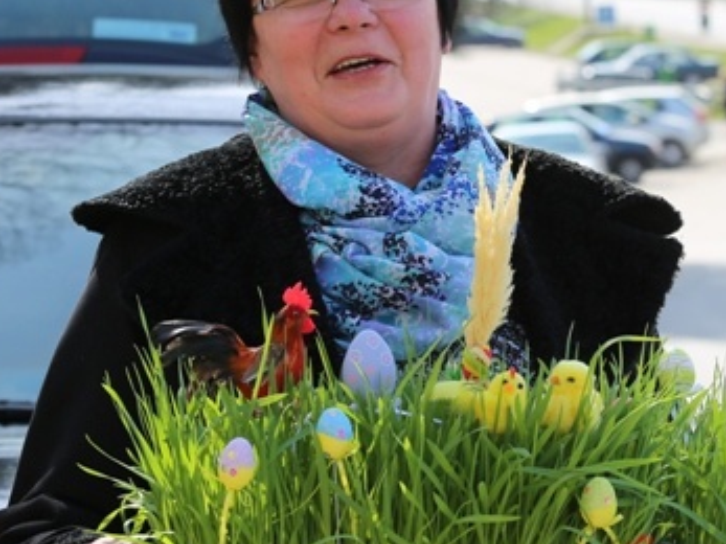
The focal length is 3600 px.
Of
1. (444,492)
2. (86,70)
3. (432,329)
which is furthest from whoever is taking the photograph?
(86,70)

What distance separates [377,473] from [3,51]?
552cm

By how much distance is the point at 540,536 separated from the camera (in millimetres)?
3203

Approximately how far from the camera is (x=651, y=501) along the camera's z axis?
323cm

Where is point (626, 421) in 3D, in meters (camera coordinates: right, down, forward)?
(0.24, 0.14, 3.25)

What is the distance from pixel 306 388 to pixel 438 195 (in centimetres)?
70

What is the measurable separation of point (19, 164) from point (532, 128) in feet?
164

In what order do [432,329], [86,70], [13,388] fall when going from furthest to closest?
1. [86,70]
2. [13,388]
3. [432,329]

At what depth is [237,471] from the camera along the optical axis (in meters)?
3.15

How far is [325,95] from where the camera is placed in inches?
157

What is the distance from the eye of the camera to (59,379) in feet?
12.9

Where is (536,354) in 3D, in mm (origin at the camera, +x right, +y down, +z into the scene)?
(194, 92, 4019)

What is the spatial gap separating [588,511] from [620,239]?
3.41 feet

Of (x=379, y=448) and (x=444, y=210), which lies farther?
(x=444, y=210)

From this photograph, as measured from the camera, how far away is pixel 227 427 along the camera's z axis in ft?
10.7

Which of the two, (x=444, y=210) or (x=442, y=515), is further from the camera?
(x=444, y=210)

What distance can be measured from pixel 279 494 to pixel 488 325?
329mm

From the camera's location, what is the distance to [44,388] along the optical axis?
3.93 m

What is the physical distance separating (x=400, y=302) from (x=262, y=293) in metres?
0.15

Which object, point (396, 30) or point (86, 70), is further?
point (86, 70)

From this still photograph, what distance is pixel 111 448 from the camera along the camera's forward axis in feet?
12.7

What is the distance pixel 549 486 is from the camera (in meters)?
3.18

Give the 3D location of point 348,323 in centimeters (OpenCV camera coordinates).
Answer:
(-2, 6, 390)
